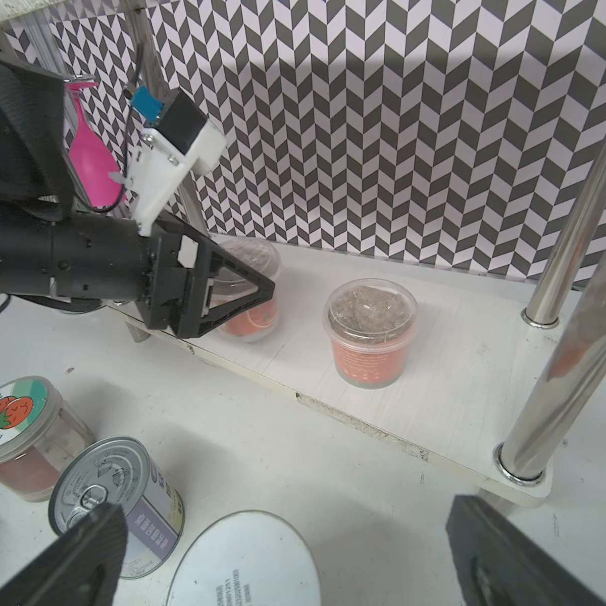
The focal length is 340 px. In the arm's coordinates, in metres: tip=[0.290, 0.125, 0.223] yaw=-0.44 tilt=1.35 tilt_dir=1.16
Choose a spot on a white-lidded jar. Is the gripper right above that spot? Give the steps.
White-lidded jar: at (20, 436)
Going straight down, the gripper lands: below the picture
Error right in the picture ≈ -0.230 m
Error up in the picture ≈ 0.117 m
Picture right, in the arm's axes = (cos(yaw), sin(yaw)) = (cos(-0.44), sin(-0.44)) = (0.905, -0.426)
Picture up, in the arm's axes = (-sin(yaw), cos(yaw)) = (0.426, 0.905)
Move = error right × picture right + error up × picture up = -0.230 × (0.905, -0.426) + 0.117 × (0.426, 0.905) = (-0.158, 0.204) m
Target = tip + move = (0.290, 0.125) + (-0.158, 0.204) = (0.132, 0.329) m
Distance to move = √((-0.158)² + 0.204²) = 0.258 m
Lined up (within 0.02 m)? 0.258 ≥ 0.02, so no
